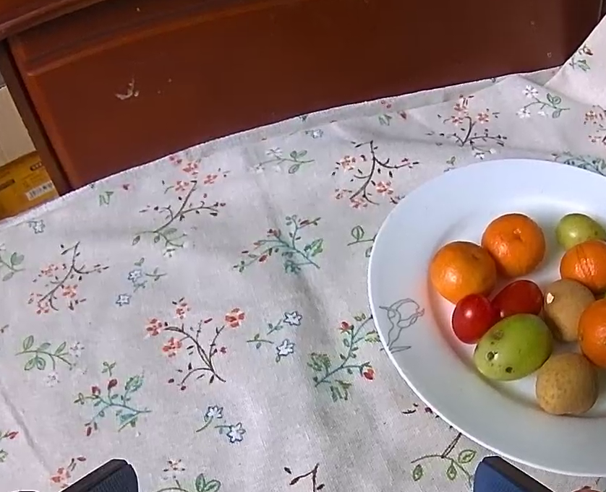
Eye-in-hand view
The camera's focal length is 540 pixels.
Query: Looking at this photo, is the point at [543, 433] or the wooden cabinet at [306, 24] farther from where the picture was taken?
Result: the wooden cabinet at [306, 24]
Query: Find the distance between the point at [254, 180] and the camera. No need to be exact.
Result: 35 cm
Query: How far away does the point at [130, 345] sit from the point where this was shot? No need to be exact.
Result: 27 cm
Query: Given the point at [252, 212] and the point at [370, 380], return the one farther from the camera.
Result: the point at [252, 212]
